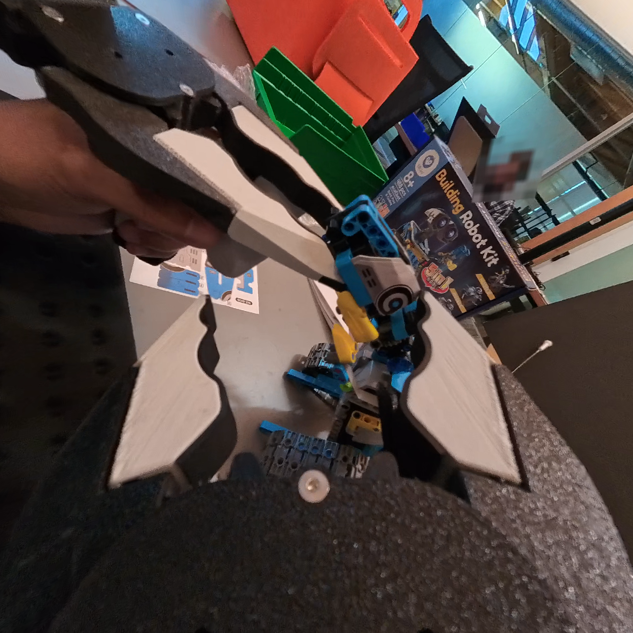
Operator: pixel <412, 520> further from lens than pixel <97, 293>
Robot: no
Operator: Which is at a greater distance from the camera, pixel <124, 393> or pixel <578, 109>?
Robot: pixel <578, 109>
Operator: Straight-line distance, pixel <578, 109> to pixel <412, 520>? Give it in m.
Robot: about 4.865 m
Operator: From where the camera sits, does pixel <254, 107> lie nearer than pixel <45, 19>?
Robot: no
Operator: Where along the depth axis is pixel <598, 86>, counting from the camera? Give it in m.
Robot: about 2.949 m
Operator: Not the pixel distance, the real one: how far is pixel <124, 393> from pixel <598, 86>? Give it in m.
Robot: about 5.007 m
